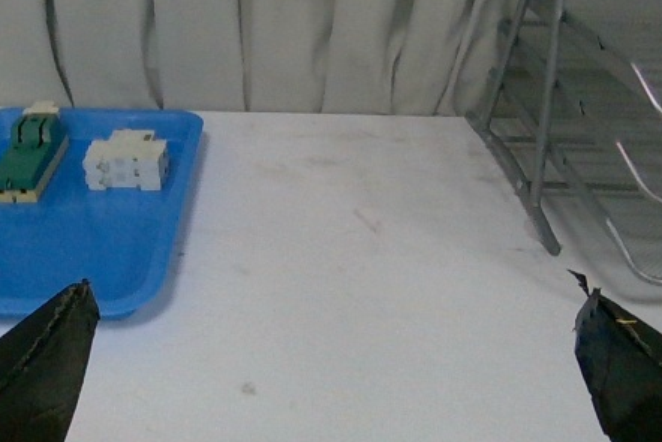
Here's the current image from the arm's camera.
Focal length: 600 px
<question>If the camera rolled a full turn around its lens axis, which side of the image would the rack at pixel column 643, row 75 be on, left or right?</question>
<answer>Right</answer>
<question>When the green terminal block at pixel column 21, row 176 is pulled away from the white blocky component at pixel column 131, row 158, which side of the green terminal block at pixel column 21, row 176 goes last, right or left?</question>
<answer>Right</answer>
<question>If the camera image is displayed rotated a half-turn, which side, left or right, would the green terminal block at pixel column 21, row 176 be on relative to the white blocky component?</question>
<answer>Right</answer>
